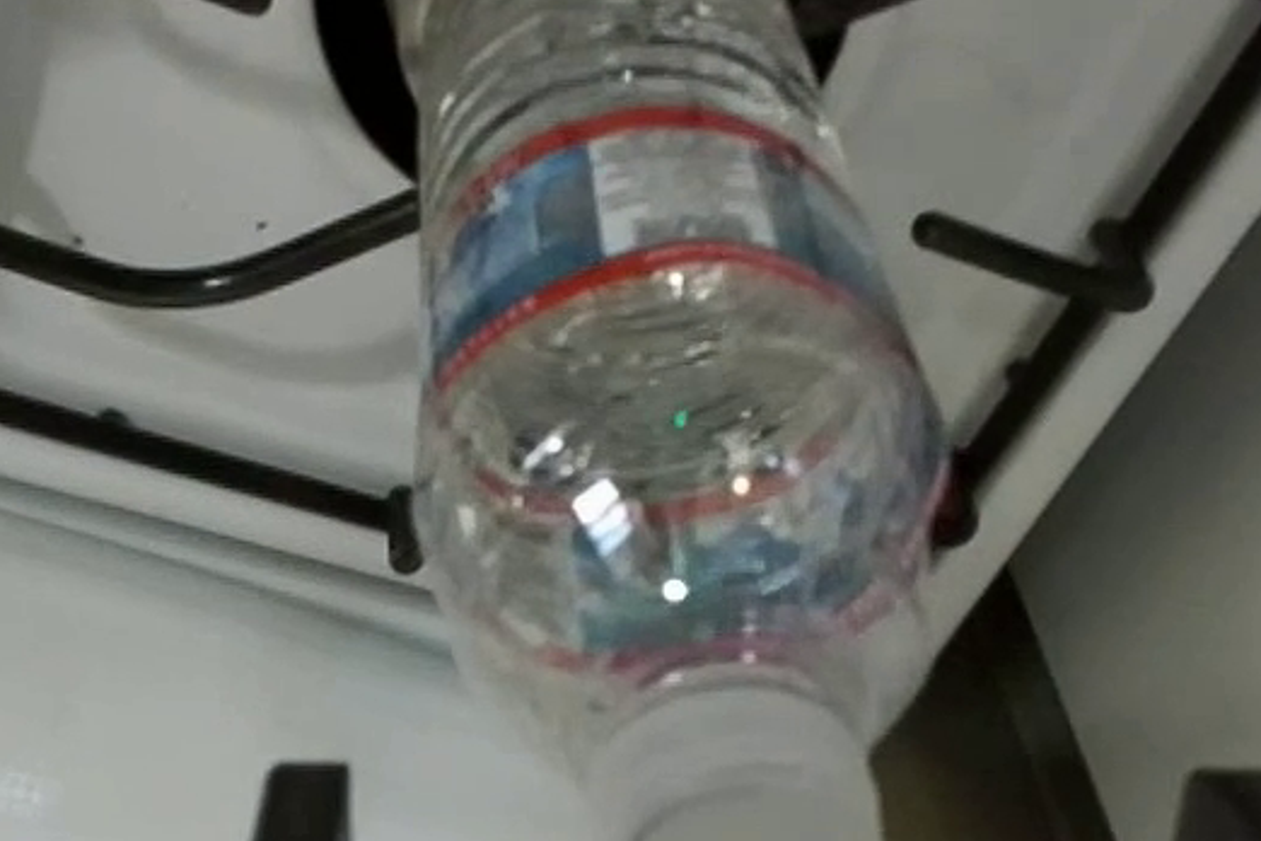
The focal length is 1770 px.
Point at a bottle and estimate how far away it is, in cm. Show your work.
Position in the image: (687, 455)
Opposite edges: (425, 379), (910, 352)
Size in pixels = √((910 − 425)² + (379 − 352)²) = 486 px
True size ≈ 5.6 cm
Depth = focal length × true size / size in pixels = 1770 × 5.6 / 486 = 20.4 cm
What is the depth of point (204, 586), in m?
0.384
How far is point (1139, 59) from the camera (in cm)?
32.5
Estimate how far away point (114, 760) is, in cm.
35.5
